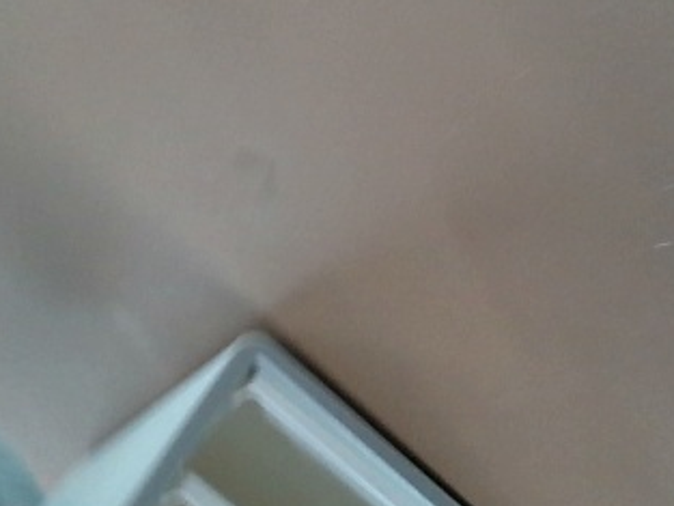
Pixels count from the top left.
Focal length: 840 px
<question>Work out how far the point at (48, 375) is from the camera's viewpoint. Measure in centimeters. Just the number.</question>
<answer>64.2</answer>
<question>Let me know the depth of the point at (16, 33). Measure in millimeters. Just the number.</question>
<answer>392</answer>
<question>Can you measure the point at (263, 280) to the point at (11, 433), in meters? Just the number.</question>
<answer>0.471</answer>
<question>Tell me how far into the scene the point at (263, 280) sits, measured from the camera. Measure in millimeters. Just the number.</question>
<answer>425</answer>
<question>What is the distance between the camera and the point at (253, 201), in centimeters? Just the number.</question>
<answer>38.7</answer>
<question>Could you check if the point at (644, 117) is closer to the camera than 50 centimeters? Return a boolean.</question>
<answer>true</answer>
